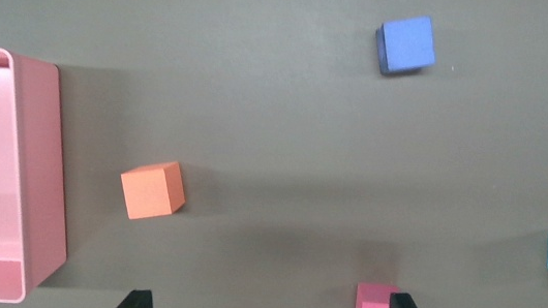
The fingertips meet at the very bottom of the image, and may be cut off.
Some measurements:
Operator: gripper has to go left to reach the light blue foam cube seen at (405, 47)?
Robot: No
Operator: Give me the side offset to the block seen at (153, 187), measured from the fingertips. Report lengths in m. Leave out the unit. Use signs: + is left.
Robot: +0.182
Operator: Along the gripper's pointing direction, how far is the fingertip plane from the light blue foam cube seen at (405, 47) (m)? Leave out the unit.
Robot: 0.347
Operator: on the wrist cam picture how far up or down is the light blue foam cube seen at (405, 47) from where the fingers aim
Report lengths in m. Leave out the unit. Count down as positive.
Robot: -0.161
